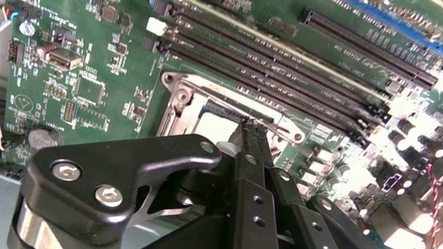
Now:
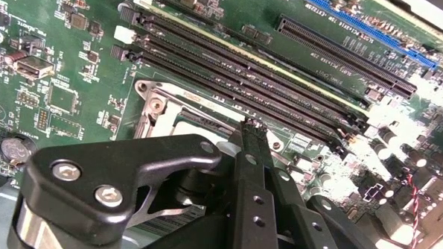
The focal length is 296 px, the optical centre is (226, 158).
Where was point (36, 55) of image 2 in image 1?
[66, 47]
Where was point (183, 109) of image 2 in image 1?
[208, 100]
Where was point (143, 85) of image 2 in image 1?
[169, 77]
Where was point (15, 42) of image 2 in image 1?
[46, 35]
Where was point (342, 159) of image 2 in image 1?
[364, 149]
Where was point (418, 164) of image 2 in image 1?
[436, 154]
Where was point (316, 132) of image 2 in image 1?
[337, 123]
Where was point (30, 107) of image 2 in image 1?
[57, 99]
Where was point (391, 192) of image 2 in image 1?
[409, 182]
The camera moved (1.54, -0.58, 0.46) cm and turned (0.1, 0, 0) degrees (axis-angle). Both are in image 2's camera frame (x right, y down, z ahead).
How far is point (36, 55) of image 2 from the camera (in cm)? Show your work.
In image 1: (66, 47)
Lens distortion: small
Without the rotation = (66, 47) rotated by (-0.1, 0, 0) degrees = (66, 48)
Shift in x = 66 - 36 = 30 px
Pixels from centre = 66 - 226 = -160 px
Depth = (focal length × move right - pixels from centre × move ahead) / shift = (296 × 1.54 - (-160) × 0.46) / 30 = (455.84 - (-73.6)) / 30 = 529.44 / 30 = 17.6 cm
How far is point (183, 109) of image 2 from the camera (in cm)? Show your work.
In image 1: (208, 100)
Lens distortion: small
Without the rotation = (208, 100) rotated by (-0.1, 0, 0) degrees = (208, 101)
Shift in x = 208 - 183 = 25 px
Pixels from centre = 208 - 226 = -18 px
Depth = (focal length × move right - pixels from centre × move ahead) / shift = (296 × 1.54 - (-18) × 0.46) / 25 = (455.84 - (-8.28)) / 25 = 464.12 / 25 = 18.6 cm
